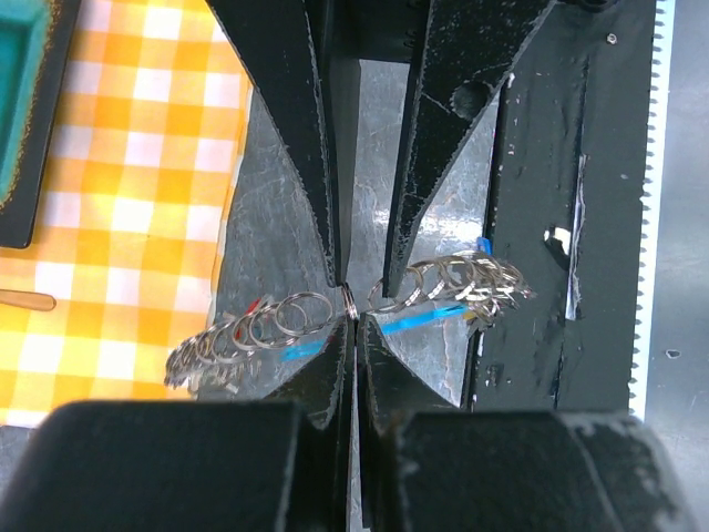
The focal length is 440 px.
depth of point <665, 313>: 324 millimeters
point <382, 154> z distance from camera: 327 millimeters
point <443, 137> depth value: 102 millimeters
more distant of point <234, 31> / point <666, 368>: point <666, 368>
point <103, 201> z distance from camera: 308 millimeters
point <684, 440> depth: 315 millimeters
